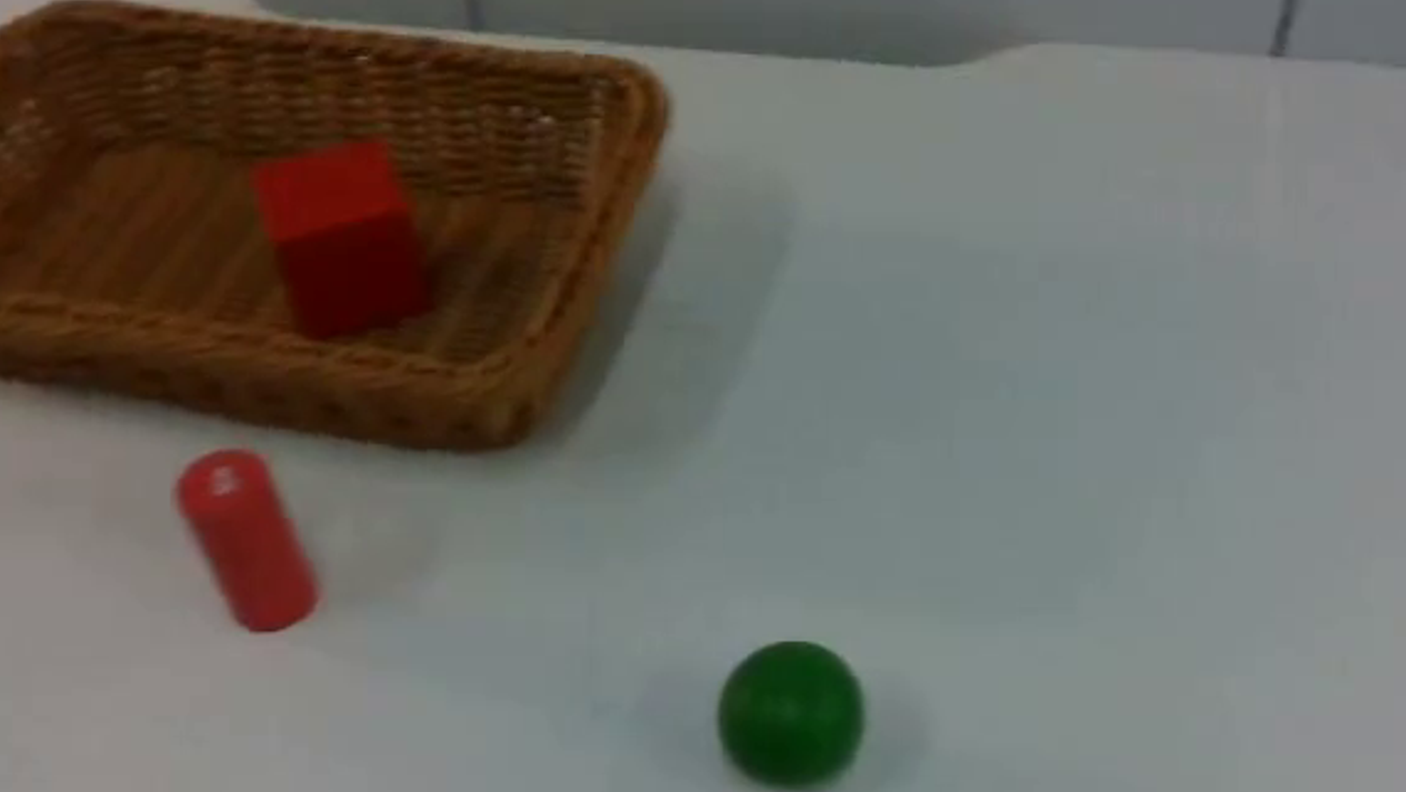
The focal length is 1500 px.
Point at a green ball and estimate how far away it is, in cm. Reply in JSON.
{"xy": [788, 714], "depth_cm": 43.4}
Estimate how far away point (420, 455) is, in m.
0.559
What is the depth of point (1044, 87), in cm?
69.8
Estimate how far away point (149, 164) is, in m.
0.668
